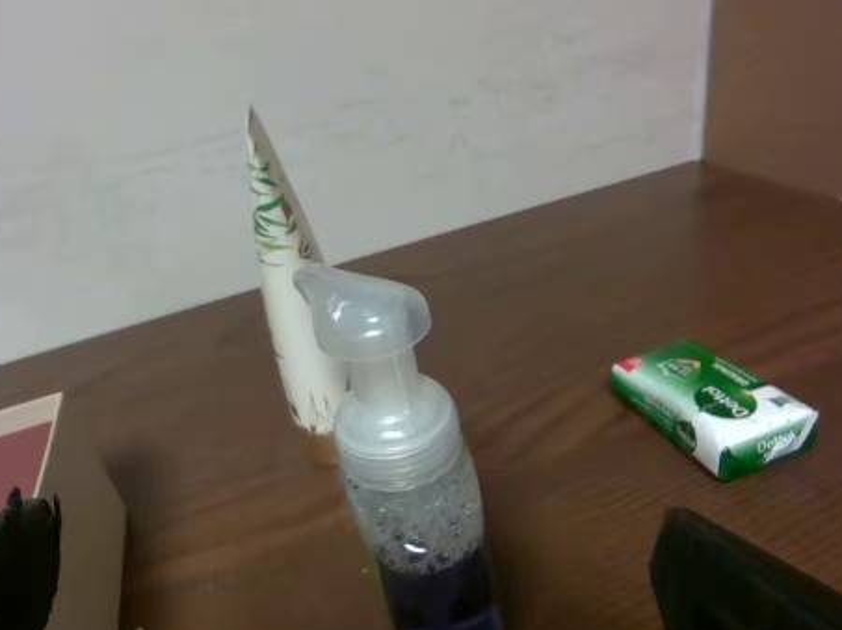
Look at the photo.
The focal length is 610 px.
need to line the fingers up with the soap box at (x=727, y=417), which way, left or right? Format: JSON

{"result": "right"}

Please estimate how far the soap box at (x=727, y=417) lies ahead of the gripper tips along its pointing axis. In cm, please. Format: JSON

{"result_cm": 18.4}

